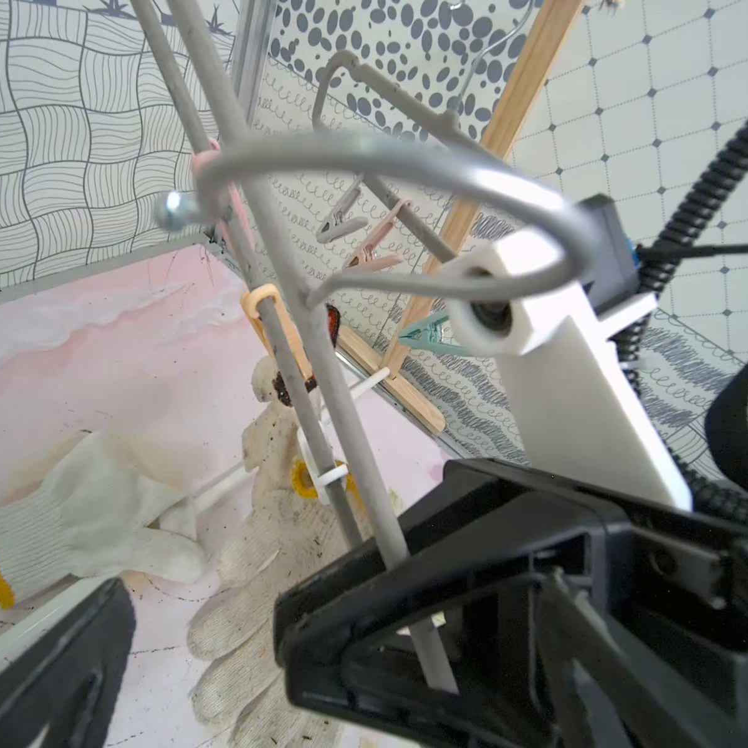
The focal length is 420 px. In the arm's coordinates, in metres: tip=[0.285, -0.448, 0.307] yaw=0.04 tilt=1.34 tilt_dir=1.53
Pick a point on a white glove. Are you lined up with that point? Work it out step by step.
White glove: pixel (78, 528)
Going straight down, the gripper lands at: (324, 614)
Offset right in the picture ≈ -0.122 m
Offset up in the picture ≈ 0.128 m
Picture right, in the arm's axes = (cos(yaw), sin(yaw)) = (cos(0.04), sin(0.04)) = (0.999, 0.040)
Picture up, in the arm's axes = (-sin(yaw), cos(yaw)) = (-0.040, 0.999)
Move = offset right × picture right + offset up × picture up = -0.122 × (0.999, 0.040) + 0.128 × (-0.040, 0.999) = (-0.127, 0.123) m
Target = tip + move = (0.285, -0.448) + (-0.127, 0.123) = (0.158, -0.325) m
Distance to move = √((-0.127)² + 0.123²) = 0.177 m
Lined up (within 0.02 m)? 0.177 ≥ 0.02, so no
